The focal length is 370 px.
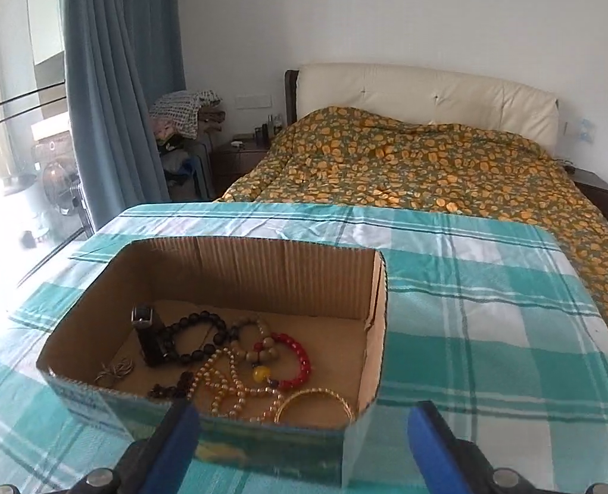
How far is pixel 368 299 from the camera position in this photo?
0.377 meters

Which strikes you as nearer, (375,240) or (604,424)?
(604,424)

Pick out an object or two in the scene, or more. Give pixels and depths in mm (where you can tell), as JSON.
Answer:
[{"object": "black watch", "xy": [154, 337], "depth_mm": 320}, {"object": "red bead bracelet", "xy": [297, 361]}, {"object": "gold bangle", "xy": [315, 406]}, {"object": "dark bead bracelet", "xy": [196, 337]}]

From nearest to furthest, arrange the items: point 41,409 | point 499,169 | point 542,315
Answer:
point 41,409
point 542,315
point 499,169

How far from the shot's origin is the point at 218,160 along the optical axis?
241.6 centimetres

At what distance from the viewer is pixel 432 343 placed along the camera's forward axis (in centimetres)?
35.8

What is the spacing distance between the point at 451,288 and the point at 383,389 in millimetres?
190

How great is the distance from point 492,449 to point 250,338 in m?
0.264

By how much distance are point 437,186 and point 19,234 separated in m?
3.058

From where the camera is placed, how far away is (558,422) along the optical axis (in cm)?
25.0

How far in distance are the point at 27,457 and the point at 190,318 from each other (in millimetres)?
245

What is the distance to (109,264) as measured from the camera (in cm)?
37.1

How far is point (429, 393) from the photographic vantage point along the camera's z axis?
0.990ft

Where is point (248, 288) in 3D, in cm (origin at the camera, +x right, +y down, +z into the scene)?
(-6.2, 4.6, 40.4)

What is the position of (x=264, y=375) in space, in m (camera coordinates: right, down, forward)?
(-0.036, 0.116, 0.314)

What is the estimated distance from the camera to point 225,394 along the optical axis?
0.309m

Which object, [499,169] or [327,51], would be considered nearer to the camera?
[499,169]

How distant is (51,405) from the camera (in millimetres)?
299
